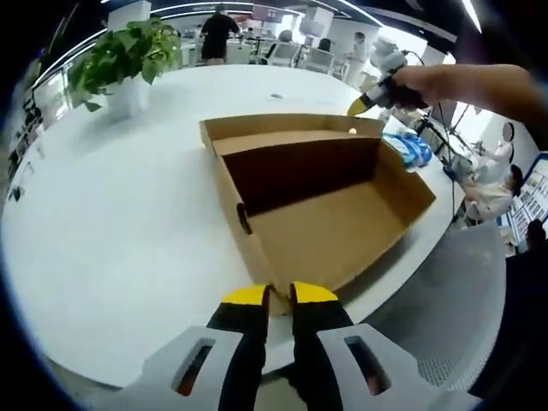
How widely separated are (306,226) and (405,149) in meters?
0.428

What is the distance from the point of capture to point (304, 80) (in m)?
0.744

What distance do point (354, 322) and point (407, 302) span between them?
1.062 metres

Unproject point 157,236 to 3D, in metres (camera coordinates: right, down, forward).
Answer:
(-0.160, 0.043, 0.191)

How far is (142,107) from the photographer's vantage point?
1.228 ft

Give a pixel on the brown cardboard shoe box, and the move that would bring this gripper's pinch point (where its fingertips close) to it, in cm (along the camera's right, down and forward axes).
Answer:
(325, 223), offset (6.7, -2.3, 12.9)

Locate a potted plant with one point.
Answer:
(120,56)

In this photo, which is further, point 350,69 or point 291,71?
point 350,69

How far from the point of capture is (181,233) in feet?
0.667

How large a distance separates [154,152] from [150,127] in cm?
12.2

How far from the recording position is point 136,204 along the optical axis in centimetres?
20.9

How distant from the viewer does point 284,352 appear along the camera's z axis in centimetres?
14.5

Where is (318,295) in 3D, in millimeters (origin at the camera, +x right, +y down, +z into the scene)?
(21, 51, 89)

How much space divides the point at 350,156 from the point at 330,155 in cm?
5.2

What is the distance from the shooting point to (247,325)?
0.211ft

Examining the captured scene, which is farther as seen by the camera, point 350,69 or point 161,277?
point 350,69

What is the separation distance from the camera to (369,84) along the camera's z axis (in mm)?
3462

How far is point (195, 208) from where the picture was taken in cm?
22.9

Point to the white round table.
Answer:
[111, 214]

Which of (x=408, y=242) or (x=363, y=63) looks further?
(x=363, y=63)

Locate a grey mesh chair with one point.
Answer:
(454,282)
